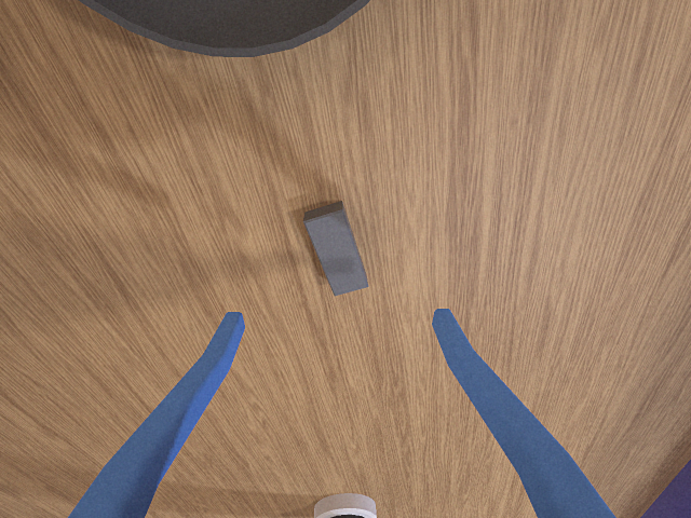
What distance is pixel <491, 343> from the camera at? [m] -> About 0.274 m.
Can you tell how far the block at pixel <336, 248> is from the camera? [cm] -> About 19.6 cm.
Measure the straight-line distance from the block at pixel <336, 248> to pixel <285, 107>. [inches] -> About 3.5 in.
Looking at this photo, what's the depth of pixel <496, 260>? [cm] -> About 22.7 cm.
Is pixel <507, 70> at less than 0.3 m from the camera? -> Yes.
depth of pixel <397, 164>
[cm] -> About 18.7 cm.
